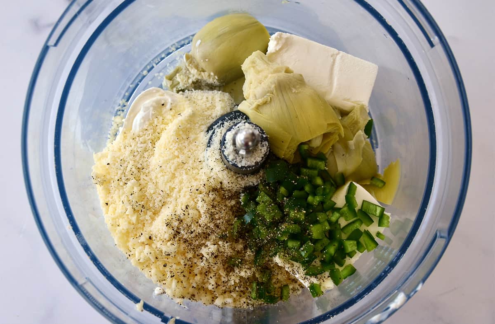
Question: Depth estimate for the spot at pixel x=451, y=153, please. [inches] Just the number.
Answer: 9.9

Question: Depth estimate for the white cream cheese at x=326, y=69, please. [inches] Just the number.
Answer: 10.4

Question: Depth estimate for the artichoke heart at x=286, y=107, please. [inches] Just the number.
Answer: 9.6

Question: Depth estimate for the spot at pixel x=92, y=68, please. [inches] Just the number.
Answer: 10.9

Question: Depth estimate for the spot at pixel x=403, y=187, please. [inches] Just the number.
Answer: 10.9

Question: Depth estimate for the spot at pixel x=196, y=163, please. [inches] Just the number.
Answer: 10.1

